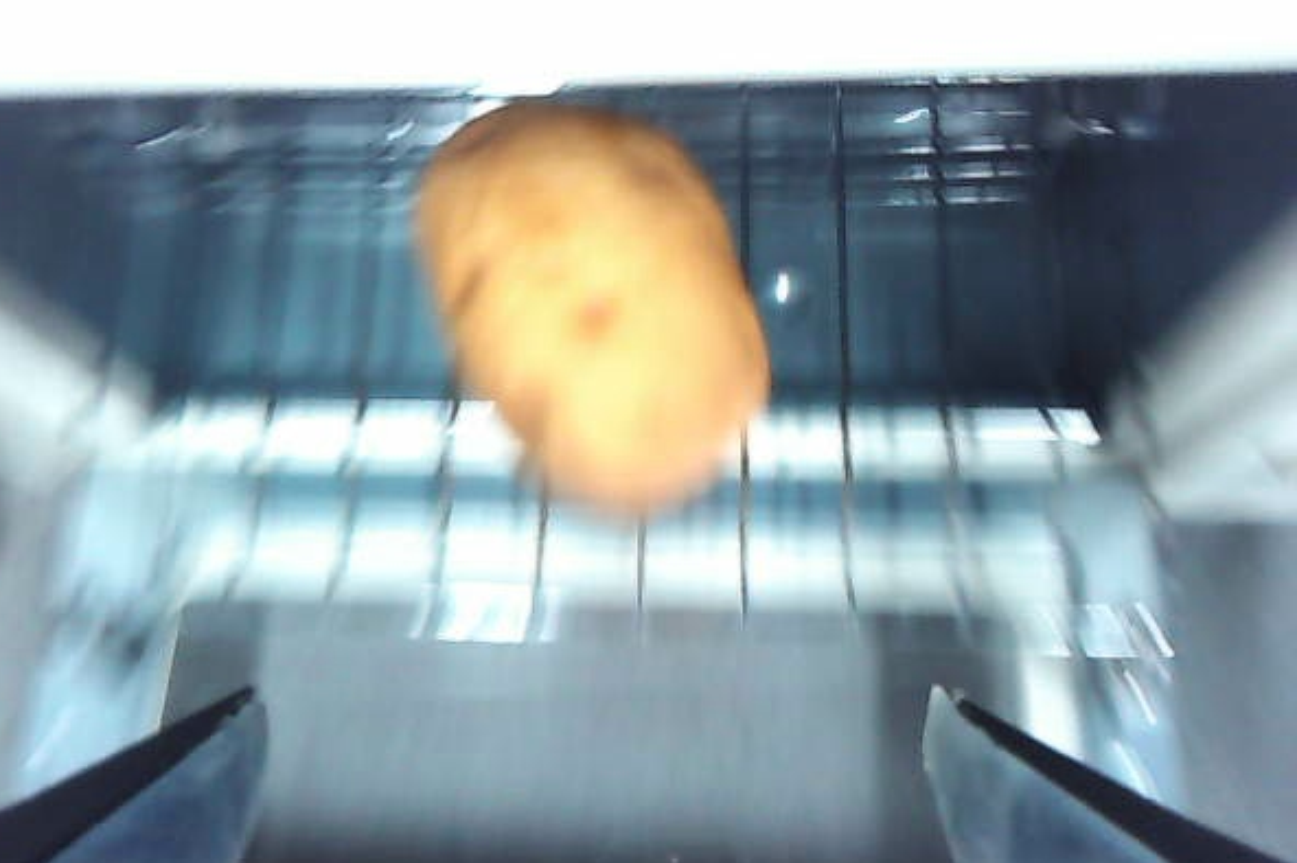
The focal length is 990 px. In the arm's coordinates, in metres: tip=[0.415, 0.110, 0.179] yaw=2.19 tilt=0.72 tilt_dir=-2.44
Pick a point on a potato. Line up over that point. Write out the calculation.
Potato: pixel (579, 257)
Where the gripper would land: (644, 802)
Gap right in the picture ≈ -0.008 m
Gap up in the picture ≈ 0.085 m
Picture right, in the arm's axes = (cos(yaw), sin(yaw)) = (cos(2.19), sin(2.19)) = (-0.580, 0.814)
Picture up, in the arm's axes = (-sin(yaw), cos(yaw)) = (-0.814, -0.580)
Move = gap right * picture right + gap up * picture up = -0.008 * (-0.580, 0.814) + 0.085 * (-0.814, -0.580) = (-0.065, -0.056) m
New position = tip + move = (0.415, 0.110) + (-0.065, -0.056) = (0.350, 0.054) m
Distance to move = sqrt((-0.065)^2 + (-0.056)^2) = 0.086 m
Lined up to begin with (within 0.02 m)? 0.086 >= 0.02, so no
